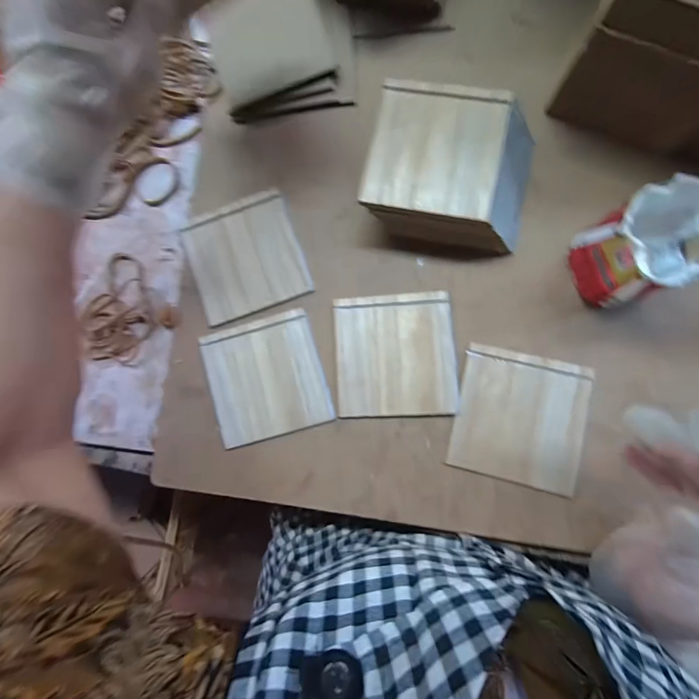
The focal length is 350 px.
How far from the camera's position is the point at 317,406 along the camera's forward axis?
0.323 m

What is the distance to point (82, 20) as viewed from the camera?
0.589 feet

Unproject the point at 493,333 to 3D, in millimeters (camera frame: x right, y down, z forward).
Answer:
(128, -14, 312)

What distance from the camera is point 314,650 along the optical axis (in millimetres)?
174

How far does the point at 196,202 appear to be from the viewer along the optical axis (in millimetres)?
351

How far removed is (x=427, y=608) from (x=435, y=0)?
48.4 centimetres

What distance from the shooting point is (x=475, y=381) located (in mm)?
309

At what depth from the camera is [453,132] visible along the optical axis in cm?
28.4

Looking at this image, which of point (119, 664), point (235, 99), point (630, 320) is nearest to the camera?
point (119, 664)

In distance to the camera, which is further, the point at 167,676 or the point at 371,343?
the point at 371,343

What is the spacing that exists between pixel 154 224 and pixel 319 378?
23.4cm

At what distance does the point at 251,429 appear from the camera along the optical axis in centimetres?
32.7

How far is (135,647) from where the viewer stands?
15.9 cm

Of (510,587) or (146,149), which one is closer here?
(510,587)

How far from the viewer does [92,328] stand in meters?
0.348

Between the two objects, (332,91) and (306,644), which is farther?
(332,91)

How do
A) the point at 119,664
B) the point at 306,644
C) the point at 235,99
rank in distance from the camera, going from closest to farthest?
the point at 119,664, the point at 306,644, the point at 235,99

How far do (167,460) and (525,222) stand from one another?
40.2cm

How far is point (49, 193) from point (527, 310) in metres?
0.350

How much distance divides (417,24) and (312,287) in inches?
11.03

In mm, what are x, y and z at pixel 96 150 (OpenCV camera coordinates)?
(-155, -122, 216)

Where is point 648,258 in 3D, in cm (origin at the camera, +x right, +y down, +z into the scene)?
(23.2, -7.1, 27.3)

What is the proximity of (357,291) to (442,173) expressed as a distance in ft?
0.392
